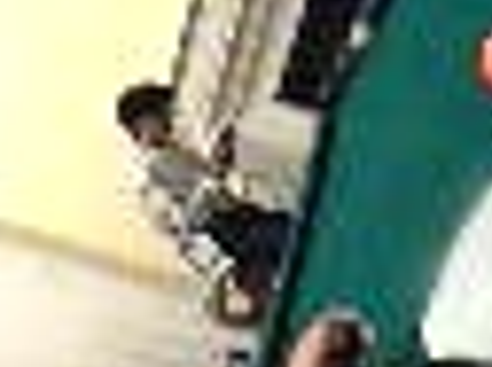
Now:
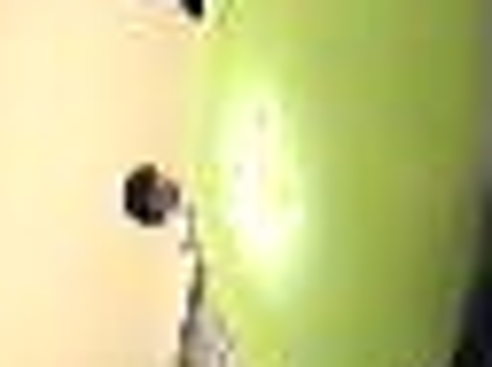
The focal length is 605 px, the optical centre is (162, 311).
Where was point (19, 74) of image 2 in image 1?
out of view
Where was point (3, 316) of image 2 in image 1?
out of view
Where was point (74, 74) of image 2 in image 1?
out of view
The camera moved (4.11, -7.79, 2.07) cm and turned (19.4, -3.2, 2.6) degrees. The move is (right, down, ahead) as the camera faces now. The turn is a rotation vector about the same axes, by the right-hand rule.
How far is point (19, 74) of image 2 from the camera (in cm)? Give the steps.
Same point in image 1: out of view, so can't triangulate
Depth by eye ≈ 393.9 cm
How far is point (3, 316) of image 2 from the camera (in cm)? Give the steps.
Same point in image 1: out of view, so can't triangulate
Depth by eye ≈ 400.1 cm
